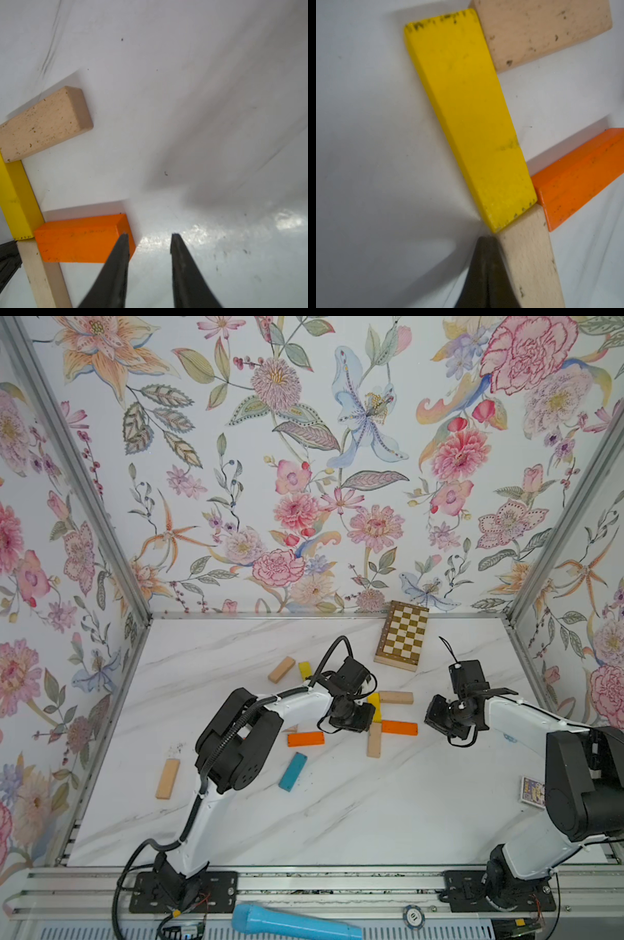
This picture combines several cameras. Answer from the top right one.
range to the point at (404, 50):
7.3 cm
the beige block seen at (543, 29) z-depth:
7.8 cm
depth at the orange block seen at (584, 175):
10.1 cm
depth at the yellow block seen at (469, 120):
7.2 cm
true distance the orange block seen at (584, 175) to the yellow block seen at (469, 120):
8.1 cm
